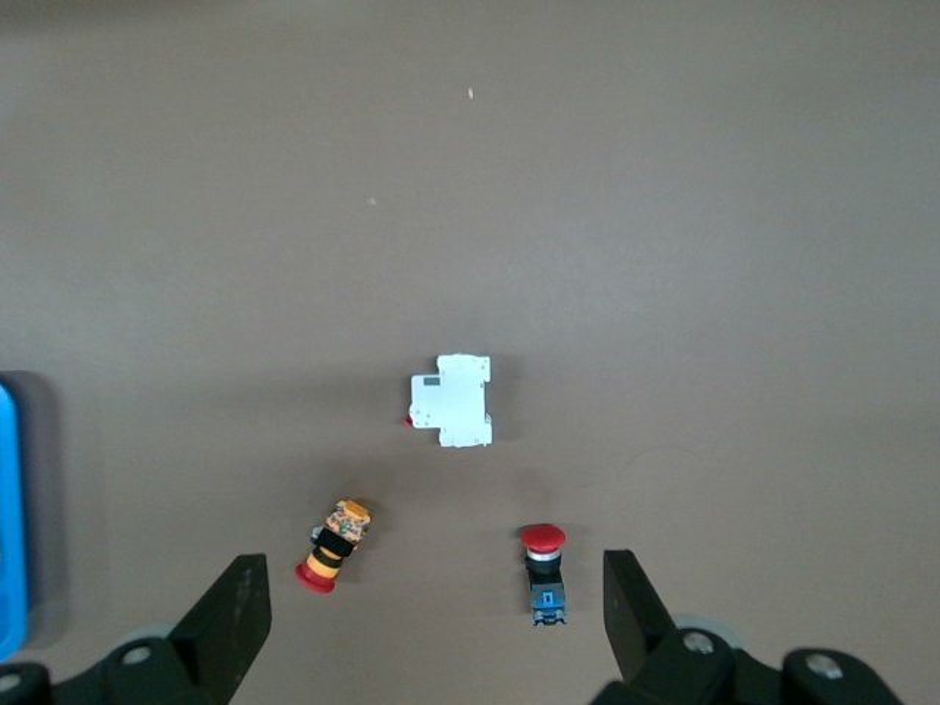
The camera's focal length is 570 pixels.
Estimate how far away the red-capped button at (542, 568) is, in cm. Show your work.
Actual size ~ 8.4 cm
Edge pixels: (542, 523), (544, 624)
Size in pixels = sqrt((544 - 542)**2 + (624 - 523)**2) = 101 px
Distance = focal length * actual size / size in pixels = 570 * 8.4 / 101 = 47.4 cm
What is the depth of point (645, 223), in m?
0.497
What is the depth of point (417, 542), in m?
0.520
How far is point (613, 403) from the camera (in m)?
0.506
